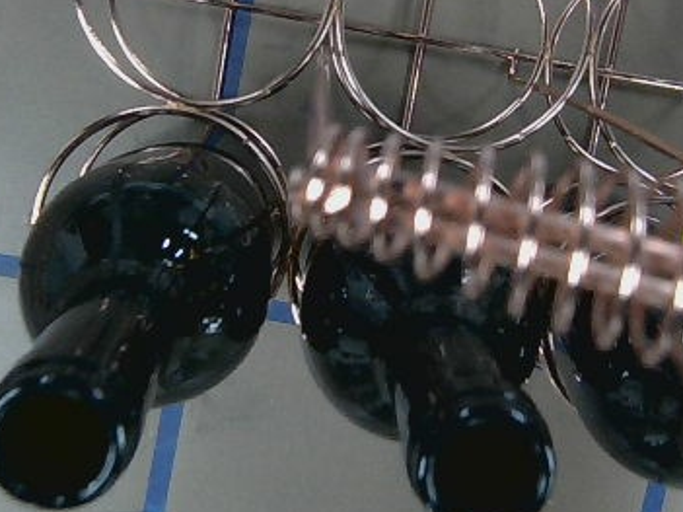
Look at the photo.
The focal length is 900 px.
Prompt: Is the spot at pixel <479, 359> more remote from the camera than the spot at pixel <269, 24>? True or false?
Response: False

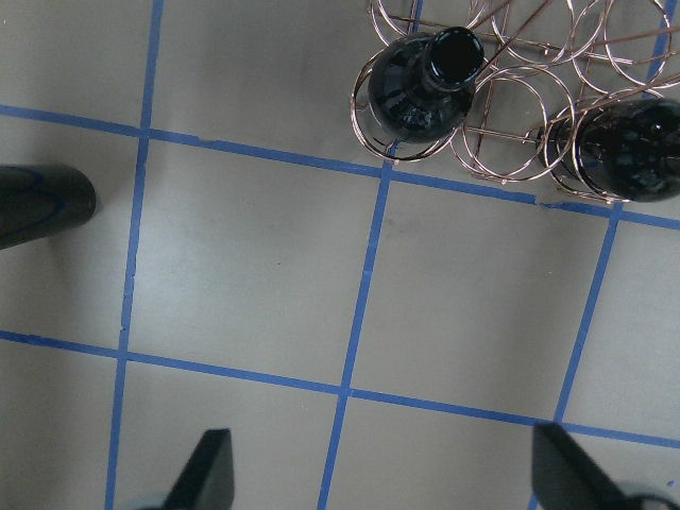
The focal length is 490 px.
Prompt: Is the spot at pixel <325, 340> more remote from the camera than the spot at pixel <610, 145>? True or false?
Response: True

